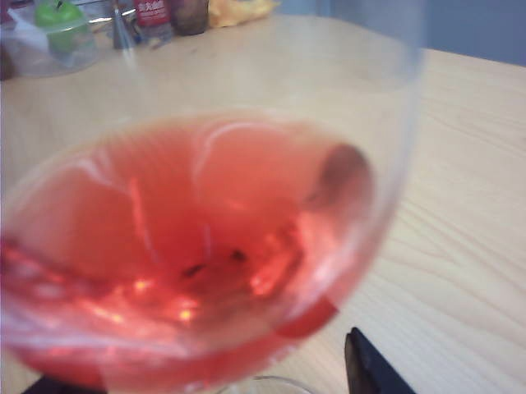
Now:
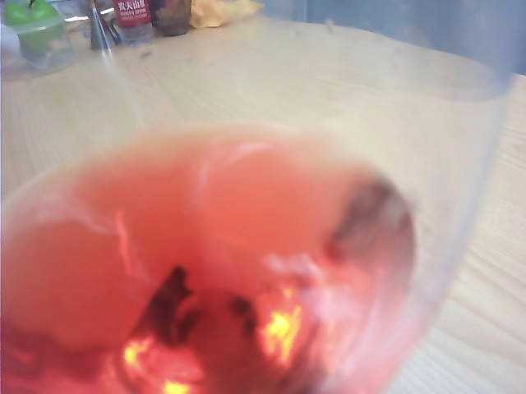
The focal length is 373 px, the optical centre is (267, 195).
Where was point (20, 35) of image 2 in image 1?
[48, 35]
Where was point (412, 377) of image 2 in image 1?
[402, 347]
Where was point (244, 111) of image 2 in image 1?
[258, 105]
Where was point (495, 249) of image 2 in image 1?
[492, 234]
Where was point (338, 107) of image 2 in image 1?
[349, 101]
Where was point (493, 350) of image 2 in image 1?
[481, 325]
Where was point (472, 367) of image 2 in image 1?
[460, 339]
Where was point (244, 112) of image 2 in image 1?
[258, 106]
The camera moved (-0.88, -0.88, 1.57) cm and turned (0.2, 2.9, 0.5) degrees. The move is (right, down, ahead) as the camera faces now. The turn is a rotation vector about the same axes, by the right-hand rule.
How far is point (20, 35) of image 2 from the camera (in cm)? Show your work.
Same point in image 1: (48, 35)
Lens distortion: small
Corrected for the turn = (48, 35) rotated by (-0.2, -2.9, -0.5) degrees = (21, 34)
Disparity in x = 21 − 20 = 1 px, too small to triangulate
Depth by eye ≈ 63.7 cm
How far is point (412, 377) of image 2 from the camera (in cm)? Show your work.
Same point in image 1: (402, 347)
Lens distortion: small
Corrected for the turn = (402, 347) rotated by (-0.2, -2.9, -0.5) degrees = (382, 345)
Disparity in y = 345 − 377 = -32 px
Pixels from centre = 345 − 195 = 150 px
Depth = (focal length × move down − pixels from centre × move ahead) / disparity = (373 × (-0.88) − 150 × 1.57) / (-32) = (-328.24 − 235.5) / (-32) = -563.74 / (-32) = 17.6 cm
